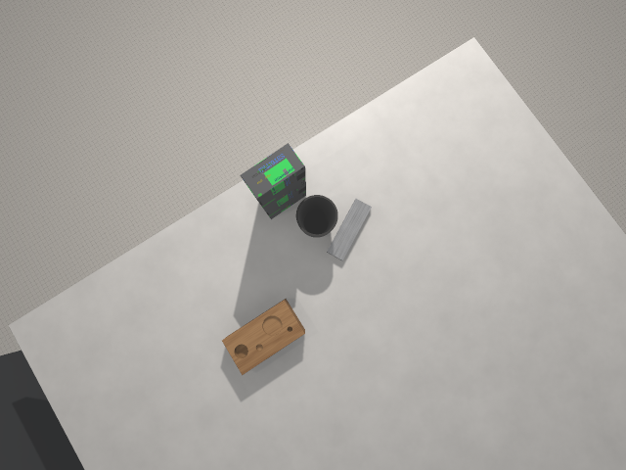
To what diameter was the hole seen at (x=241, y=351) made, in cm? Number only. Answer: 2.1
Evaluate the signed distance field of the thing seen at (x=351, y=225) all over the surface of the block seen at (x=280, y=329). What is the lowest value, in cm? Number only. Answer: 10.0
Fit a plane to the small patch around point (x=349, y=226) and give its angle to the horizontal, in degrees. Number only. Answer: 0
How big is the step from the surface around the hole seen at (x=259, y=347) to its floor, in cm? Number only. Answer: 0.5
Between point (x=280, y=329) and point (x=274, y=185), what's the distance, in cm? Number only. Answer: 22.2
